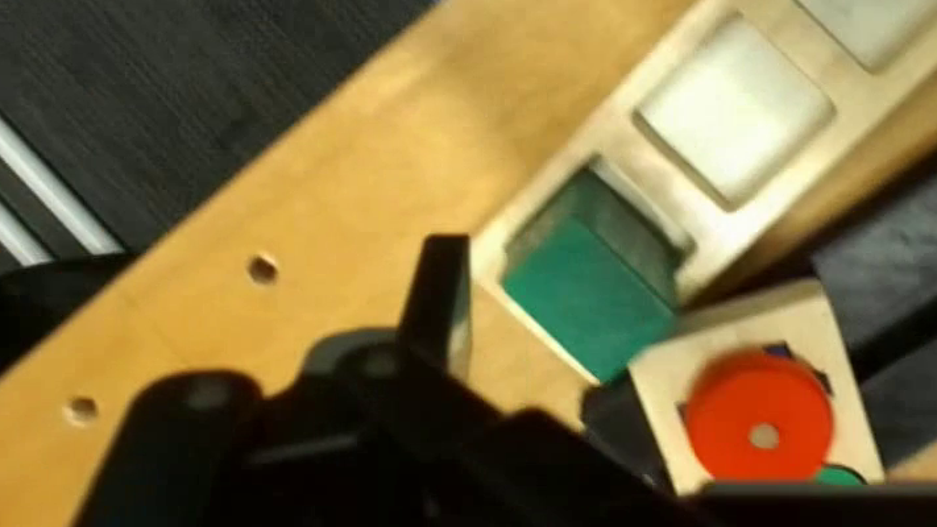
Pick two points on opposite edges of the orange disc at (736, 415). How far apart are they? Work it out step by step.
True size ≈ 3.6 cm
Opposite edges: (684, 415), (832, 415)
Size in the image = 832 − 684 = 148 px
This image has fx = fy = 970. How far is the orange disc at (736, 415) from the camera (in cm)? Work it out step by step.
Distance = focal length × true size / size in the image = 970 × 3.6 / 148 = 23.6 cm
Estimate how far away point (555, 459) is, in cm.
9.1
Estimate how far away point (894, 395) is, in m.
0.27
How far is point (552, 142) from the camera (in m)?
0.27
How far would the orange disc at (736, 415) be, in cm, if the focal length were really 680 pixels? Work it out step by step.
Distance = focal length × true size / size in the image = 680 × 3.6 / 148 = 16.5 cm
